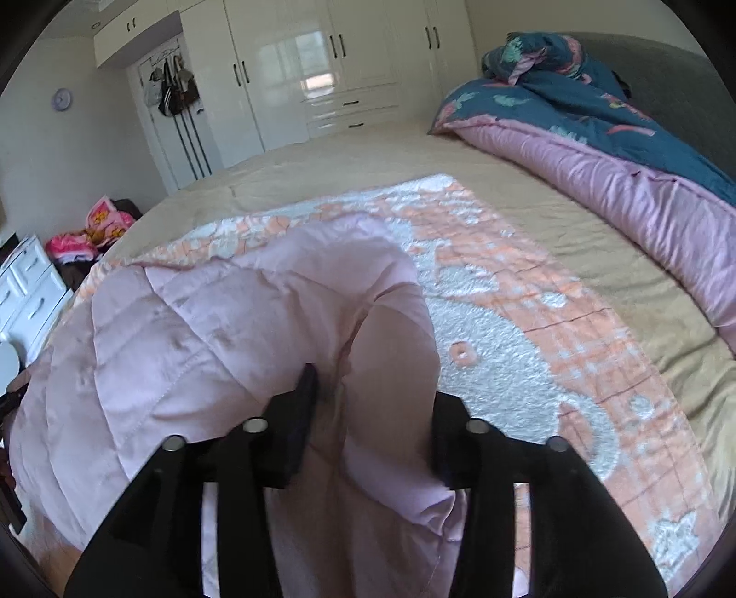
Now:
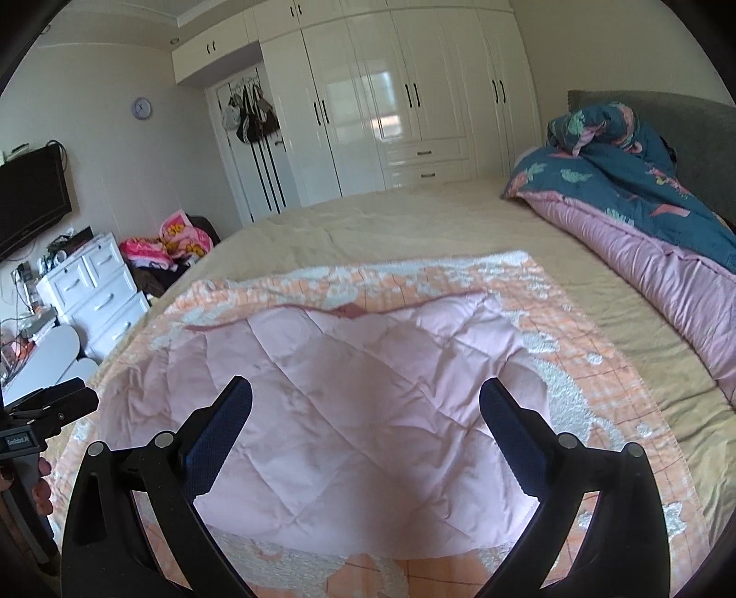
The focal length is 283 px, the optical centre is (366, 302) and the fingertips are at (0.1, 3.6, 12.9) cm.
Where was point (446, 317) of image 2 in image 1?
[289, 245]
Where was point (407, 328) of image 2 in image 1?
[244, 272]
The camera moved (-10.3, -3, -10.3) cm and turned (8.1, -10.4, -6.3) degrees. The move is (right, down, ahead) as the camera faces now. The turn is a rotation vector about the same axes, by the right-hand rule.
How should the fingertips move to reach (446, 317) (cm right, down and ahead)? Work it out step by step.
In image 1: (289, 245)
Lens distortion: small
Without the rotation = (289, 245) rotated by (-8.1, 10.4, 6.3) degrees = (347, 282)
Shift in x = 347 - 446 = -99 px
Pixels from centre = 347 - 366 = -19 px
Depth = (focal length * move right - pixels from centre * move ahead) / shift = (283 * (-10.3) - (-19) * (-10.3)) / (-99) = (-2914.9 - 195.7) / (-99) = -3110.6 / (-99) = 31.4 cm
Right of the camera ≈ 9.2 cm
Down from the camera ≈ 1.7 cm
Offset = (right, down, depth) - fingertips = (9.2, 1.7, 31.4) - (0.1, 3.6, 12.9) = (9.1, -1.9, 18.5) cm
Between the fingers? no
